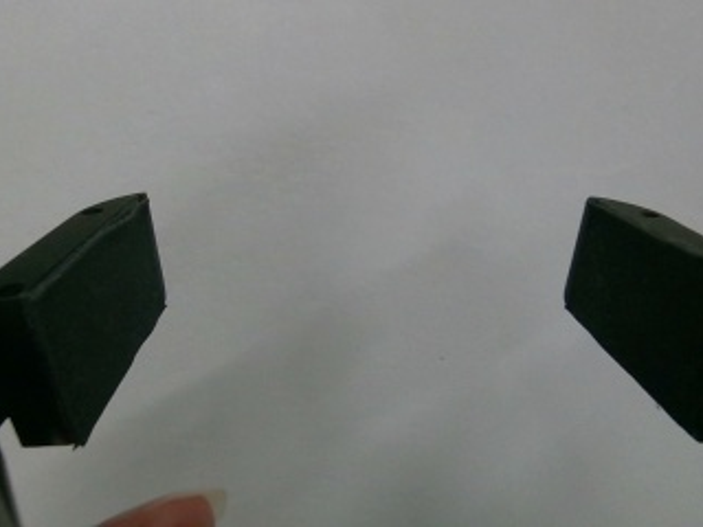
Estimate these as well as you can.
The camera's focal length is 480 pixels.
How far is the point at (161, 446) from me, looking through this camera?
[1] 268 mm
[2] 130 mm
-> [2]
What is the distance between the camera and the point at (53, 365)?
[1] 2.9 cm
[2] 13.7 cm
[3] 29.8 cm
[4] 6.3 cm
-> [4]
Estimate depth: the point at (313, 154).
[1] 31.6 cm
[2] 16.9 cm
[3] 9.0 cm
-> [2]
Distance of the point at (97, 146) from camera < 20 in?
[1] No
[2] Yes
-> [2]
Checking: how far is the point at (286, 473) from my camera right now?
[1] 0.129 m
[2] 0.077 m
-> [1]
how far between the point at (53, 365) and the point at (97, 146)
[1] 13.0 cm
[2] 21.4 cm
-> [1]
